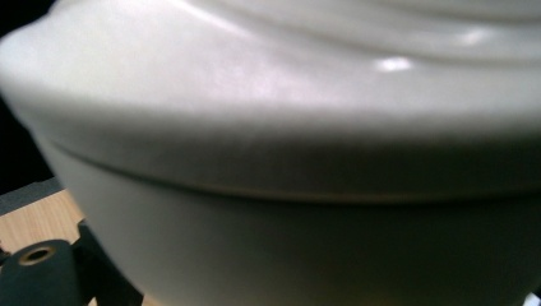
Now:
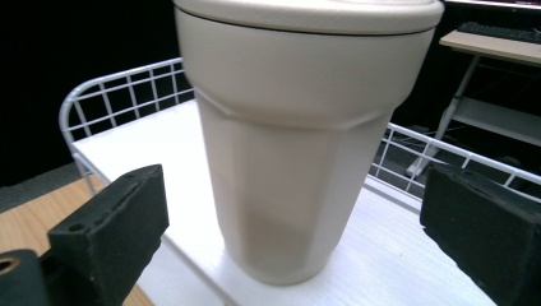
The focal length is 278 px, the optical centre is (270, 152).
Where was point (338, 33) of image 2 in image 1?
moved
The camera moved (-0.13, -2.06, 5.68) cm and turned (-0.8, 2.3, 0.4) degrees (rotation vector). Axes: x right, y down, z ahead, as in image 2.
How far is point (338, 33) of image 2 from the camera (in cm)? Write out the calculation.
In image 1: it moved, so can't triangulate
Estimated depth ≈ 7.0 cm
